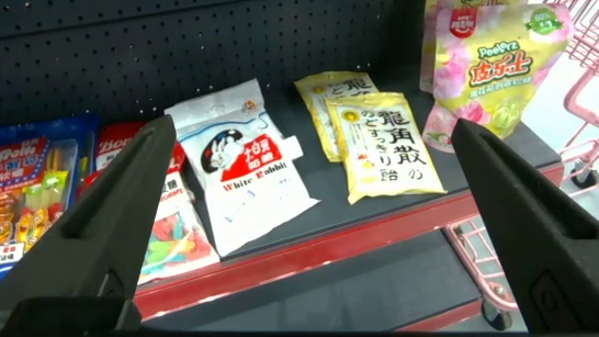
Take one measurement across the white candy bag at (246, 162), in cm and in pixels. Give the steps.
True span ~ 14.0 cm
Edge pixels: (198, 180), (296, 144)
Span in pixels = sqrt((296 - 198)**2 + (180 - 144)**2) = 104 px
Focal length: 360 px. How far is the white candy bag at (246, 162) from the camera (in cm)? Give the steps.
Depth = focal length * true span / span in pixels = 360 * 14.0 / 104 = 48.5 cm
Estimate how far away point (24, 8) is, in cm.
42.9
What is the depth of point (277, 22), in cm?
54.2
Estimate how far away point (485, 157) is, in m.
0.10
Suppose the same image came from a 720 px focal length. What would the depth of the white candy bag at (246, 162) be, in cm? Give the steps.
Depth = focal length * true span / span in pixels = 720 * 14.0 / 104 = 96.9 cm
